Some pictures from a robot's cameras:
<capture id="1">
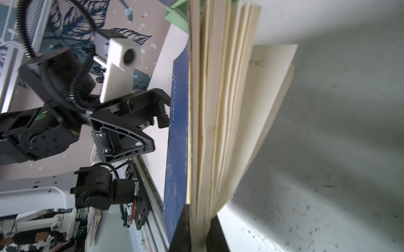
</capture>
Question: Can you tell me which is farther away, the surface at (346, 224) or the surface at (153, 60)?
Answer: surface at (153, 60)

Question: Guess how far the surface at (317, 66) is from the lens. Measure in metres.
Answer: 0.178

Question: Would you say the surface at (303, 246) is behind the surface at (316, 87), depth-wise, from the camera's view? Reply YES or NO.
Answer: NO

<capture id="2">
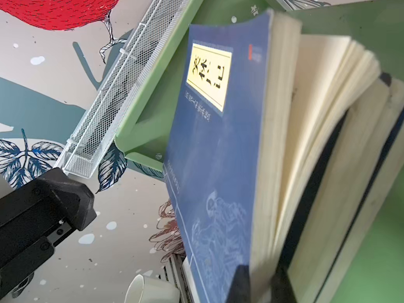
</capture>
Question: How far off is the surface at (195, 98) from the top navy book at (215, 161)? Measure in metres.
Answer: 0.070

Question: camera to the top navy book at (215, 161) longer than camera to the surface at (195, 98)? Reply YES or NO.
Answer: NO

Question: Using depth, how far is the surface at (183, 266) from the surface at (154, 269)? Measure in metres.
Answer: 0.120

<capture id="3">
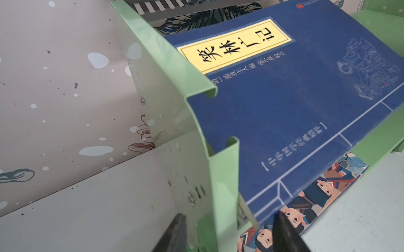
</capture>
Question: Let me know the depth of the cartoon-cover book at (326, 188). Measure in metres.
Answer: 0.250

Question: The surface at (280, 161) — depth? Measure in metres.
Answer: 0.103

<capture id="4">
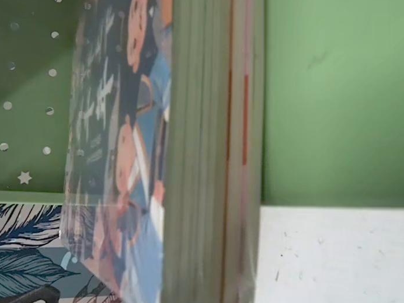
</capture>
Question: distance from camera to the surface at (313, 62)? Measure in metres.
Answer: 0.090

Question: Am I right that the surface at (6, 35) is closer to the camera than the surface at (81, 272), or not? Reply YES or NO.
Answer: YES

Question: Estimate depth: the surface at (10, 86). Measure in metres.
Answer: 0.313

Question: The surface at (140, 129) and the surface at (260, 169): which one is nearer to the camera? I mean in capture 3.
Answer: surface at (260, 169)

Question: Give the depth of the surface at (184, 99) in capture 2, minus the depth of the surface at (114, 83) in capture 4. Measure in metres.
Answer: 0.068

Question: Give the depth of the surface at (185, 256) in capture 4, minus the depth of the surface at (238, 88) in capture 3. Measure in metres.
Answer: -0.034

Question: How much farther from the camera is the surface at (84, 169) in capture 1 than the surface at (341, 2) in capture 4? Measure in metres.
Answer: 0.286

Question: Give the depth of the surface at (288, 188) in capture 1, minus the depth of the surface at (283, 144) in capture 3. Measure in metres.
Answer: 0.064

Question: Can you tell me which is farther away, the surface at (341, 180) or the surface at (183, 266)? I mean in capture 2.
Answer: surface at (183, 266)

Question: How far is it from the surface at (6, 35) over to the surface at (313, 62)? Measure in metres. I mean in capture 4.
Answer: 0.293

